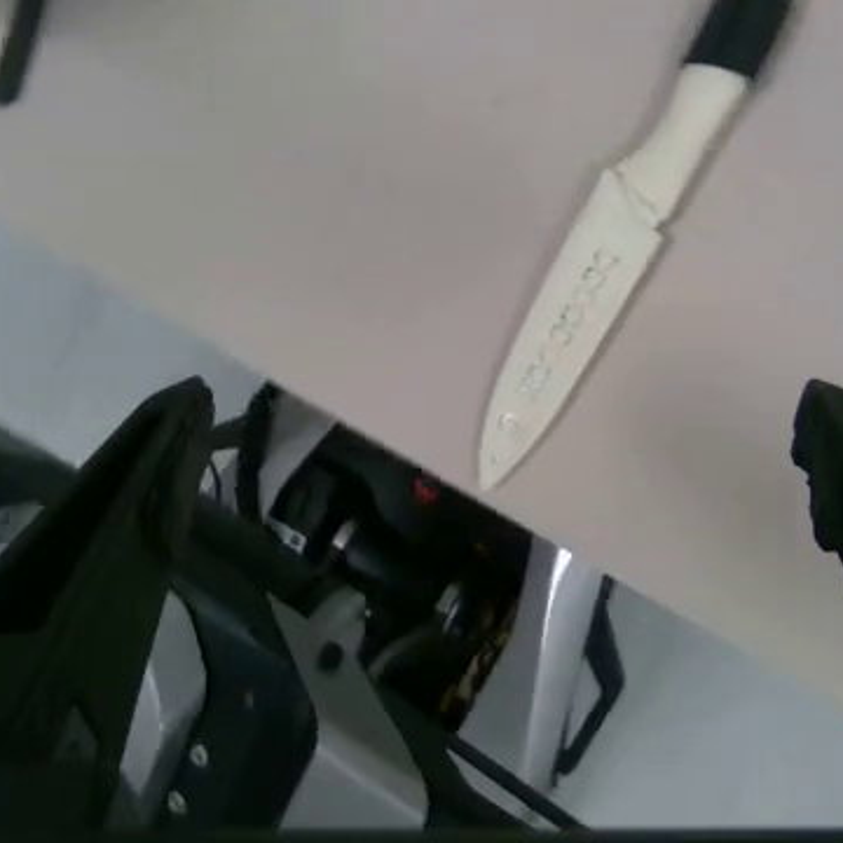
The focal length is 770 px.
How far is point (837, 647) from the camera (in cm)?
25.1
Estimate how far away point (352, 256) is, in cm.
28.5
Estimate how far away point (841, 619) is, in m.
0.249
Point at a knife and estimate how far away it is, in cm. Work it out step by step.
Position in the image: (612, 244)
Edge pixels: (581, 213), (655, 254)
Size in the image = √((655 − 581)² + (254 − 213)²) = 85 px
True size ≈ 2.7 cm
Depth = focal length × true size ÷ size in the image = 770 × 2.7 ÷ 85 = 24.5 cm
